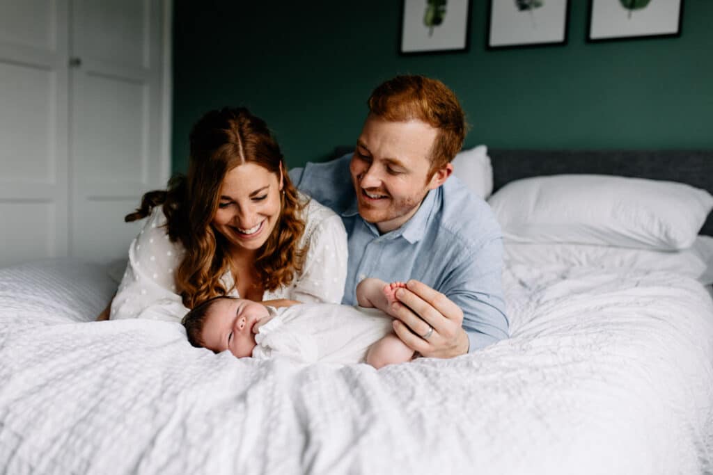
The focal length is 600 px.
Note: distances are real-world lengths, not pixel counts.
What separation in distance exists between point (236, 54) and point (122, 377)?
11.3 ft

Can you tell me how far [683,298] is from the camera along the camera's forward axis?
6.11 feet

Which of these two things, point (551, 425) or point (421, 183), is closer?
point (551, 425)

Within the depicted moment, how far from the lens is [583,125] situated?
295 centimetres

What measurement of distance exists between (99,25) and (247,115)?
2.84 meters

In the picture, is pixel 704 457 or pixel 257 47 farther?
pixel 257 47

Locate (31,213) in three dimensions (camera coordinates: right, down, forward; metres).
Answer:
(-1.90, -0.14, 3.52)

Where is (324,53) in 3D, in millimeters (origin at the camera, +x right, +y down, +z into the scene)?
(-200, -1135, 3729)

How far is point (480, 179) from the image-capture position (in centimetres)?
286

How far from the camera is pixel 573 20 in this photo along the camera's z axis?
9.60ft

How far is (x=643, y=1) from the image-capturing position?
2.75 m

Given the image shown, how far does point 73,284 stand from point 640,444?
5.06ft

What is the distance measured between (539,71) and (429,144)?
1772mm

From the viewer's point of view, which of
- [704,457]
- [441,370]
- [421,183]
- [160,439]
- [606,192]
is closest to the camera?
[160,439]

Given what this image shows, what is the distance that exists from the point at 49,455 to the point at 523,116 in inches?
108

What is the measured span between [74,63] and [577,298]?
327cm

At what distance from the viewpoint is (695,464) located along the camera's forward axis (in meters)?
1.22

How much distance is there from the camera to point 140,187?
4230mm

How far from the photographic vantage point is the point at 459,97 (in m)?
3.25

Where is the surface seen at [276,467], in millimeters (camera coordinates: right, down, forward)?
(-102, 292, 764)

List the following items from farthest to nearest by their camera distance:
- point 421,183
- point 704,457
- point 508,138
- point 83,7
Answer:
1. point 83,7
2. point 508,138
3. point 421,183
4. point 704,457

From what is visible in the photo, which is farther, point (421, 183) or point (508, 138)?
point (508, 138)

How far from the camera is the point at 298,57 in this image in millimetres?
3820
